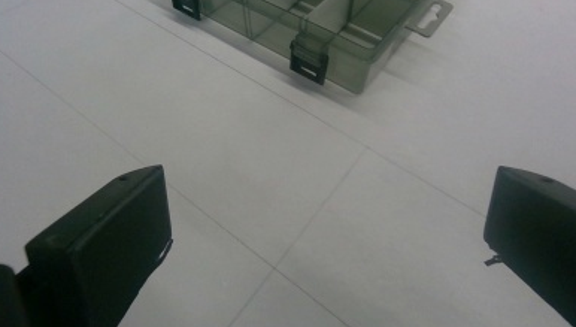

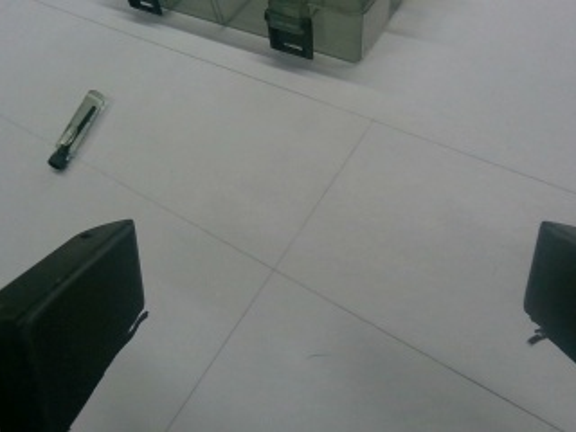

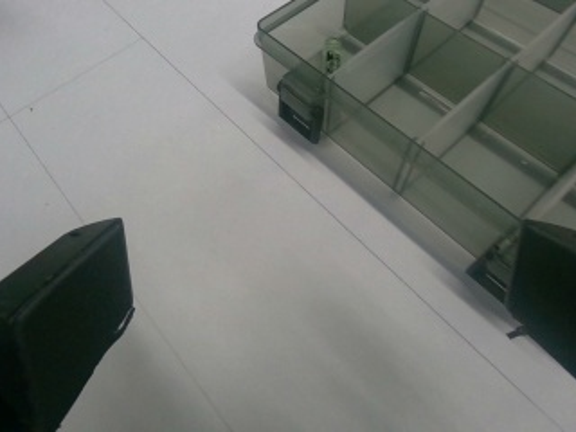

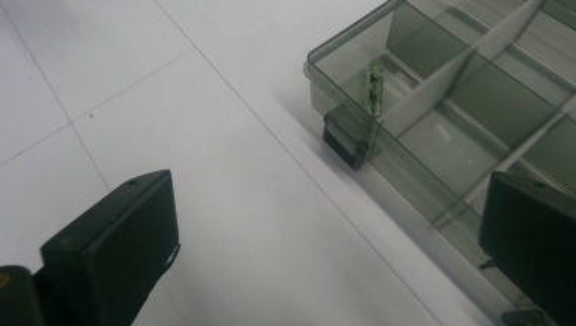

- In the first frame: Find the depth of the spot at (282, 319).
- 15.6 cm, roughly.
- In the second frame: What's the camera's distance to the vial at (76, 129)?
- Looks like 22.2 cm.
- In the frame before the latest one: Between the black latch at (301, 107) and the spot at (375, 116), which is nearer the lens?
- The closer one is the spot at (375, 116).
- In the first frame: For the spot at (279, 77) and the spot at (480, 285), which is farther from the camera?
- I'd go with the spot at (279, 77).
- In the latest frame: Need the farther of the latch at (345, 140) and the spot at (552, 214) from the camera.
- The latch at (345, 140) is further.
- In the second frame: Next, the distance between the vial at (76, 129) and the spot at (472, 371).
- Around 22.9 cm, point to point.
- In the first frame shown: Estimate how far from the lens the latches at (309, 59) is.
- Estimated at 20.9 cm.
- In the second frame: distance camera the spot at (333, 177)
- About 18.7 cm from the camera.
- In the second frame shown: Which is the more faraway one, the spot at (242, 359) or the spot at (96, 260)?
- The spot at (242, 359).
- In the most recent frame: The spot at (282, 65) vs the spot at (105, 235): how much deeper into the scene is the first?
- Estimated 15.0 cm.
